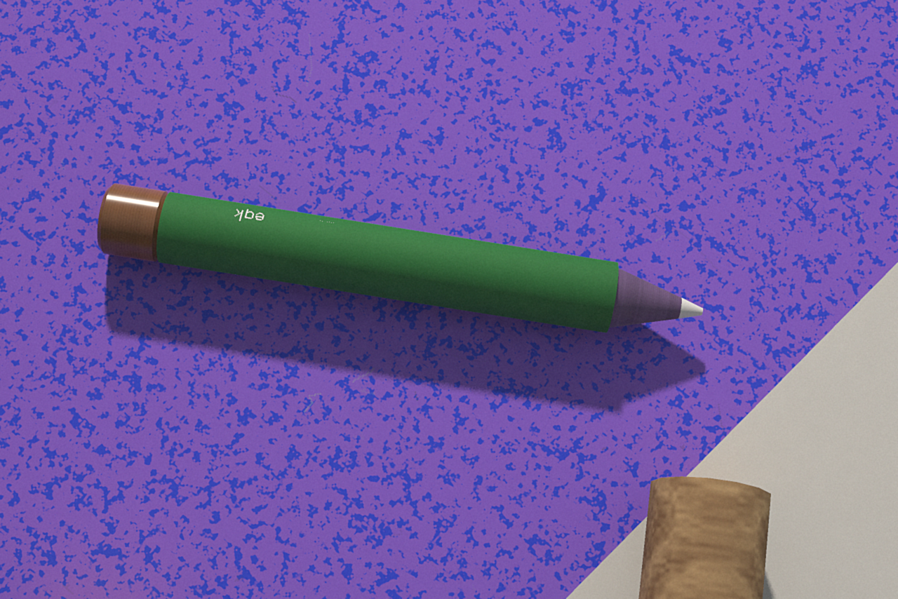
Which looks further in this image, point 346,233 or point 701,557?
point 346,233

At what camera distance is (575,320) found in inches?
12.97

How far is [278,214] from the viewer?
33.0 cm

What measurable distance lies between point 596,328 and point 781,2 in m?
0.096

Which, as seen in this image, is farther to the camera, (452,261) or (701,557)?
(452,261)

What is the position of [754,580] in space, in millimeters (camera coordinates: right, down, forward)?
(60, 56, 304)

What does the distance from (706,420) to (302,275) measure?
93 mm

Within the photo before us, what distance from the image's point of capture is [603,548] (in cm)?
32.6

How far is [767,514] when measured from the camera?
31.0 centimetres

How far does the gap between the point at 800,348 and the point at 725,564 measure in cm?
6.2

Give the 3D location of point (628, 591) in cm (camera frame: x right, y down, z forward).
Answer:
(3.8, 6.2, 32.4)

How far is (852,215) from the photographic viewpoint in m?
0.350

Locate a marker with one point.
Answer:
(379, 261)

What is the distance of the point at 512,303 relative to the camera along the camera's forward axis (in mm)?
328

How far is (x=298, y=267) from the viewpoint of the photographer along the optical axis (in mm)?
328

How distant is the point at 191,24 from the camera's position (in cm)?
35.7

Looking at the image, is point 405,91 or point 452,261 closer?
point 452,261

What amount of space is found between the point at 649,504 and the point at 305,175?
107mm
